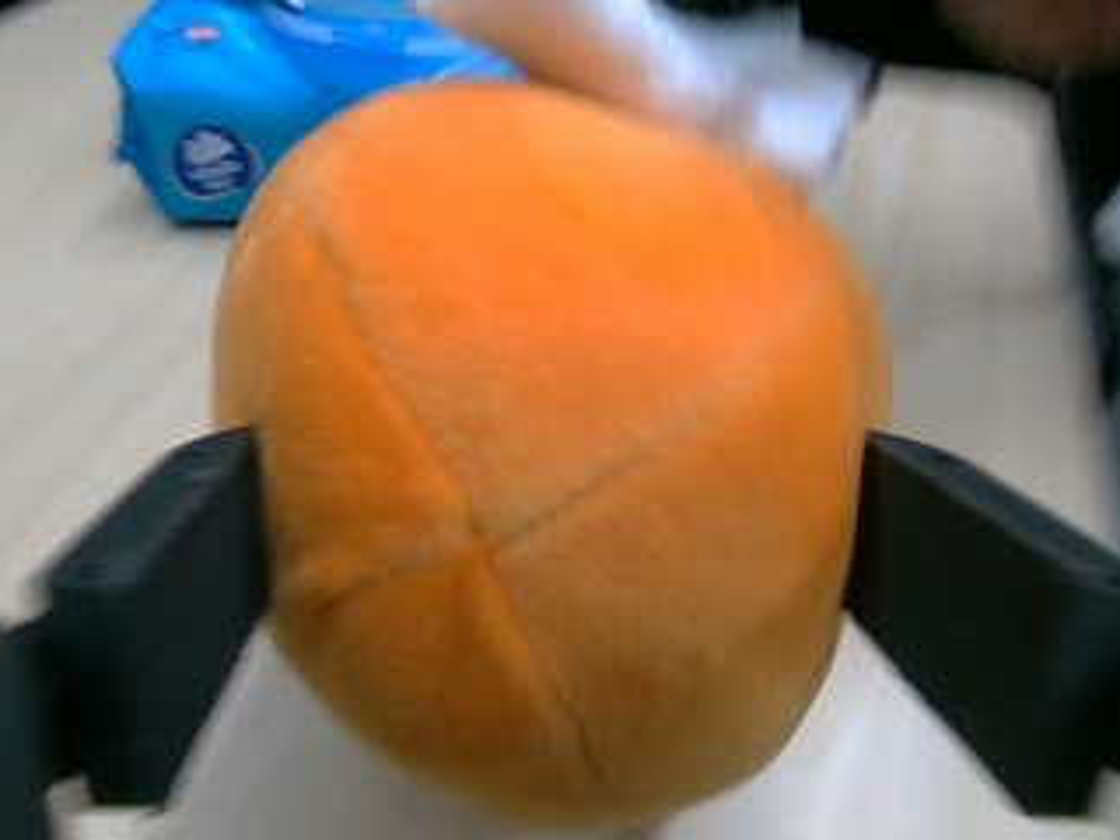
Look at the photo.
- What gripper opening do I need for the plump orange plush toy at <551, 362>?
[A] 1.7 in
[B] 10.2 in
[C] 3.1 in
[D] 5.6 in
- C
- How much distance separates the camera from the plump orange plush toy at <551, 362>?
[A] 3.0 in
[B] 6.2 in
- A
